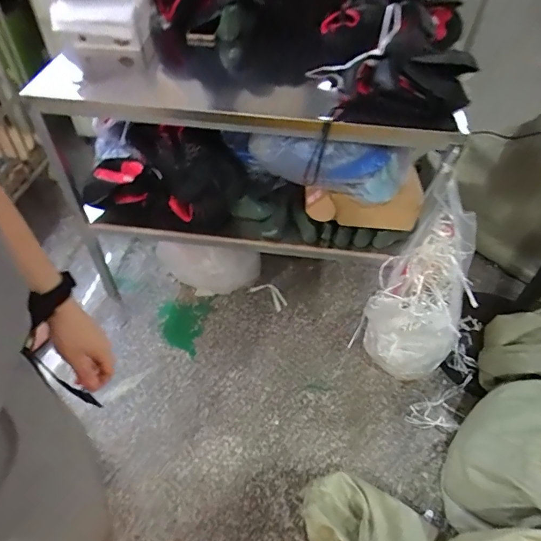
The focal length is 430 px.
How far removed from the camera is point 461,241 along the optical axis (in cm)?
111.8

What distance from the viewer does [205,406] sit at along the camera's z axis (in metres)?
1.272

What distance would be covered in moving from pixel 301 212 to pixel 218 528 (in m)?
0.858

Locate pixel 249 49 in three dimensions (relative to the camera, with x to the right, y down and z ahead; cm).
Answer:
(-6.7, -71.6, 139.1)

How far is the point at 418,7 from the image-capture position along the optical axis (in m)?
1.091

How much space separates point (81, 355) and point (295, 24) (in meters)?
1.096

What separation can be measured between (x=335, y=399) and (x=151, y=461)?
1.847 ft

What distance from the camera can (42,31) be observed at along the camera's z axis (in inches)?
69.06

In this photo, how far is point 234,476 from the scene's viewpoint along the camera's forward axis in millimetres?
1148

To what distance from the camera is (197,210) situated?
1294 mm

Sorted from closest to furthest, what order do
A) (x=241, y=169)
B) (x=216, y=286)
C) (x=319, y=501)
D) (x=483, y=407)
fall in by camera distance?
(x=319, y=501)
(x=483, y=407)
(x=241, y=169)
(x=216, y=286)

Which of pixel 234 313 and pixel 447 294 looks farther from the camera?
pixel 234 313

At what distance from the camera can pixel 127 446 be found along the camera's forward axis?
1196 millimetres

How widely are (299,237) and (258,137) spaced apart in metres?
0.328

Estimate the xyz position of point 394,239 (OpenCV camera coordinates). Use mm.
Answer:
(346, -87, 1186)

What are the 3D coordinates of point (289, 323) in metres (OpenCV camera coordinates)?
(0.066, 0.186, 1.474)

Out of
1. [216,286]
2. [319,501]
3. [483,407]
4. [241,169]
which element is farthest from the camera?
[216,286]

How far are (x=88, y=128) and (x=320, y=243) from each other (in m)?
1.410

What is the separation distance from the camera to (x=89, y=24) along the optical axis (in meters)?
1.074

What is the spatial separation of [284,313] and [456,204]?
705 mm

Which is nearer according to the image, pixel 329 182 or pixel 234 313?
pixel 329 182

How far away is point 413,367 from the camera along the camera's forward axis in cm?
115.6

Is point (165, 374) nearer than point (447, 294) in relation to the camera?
No
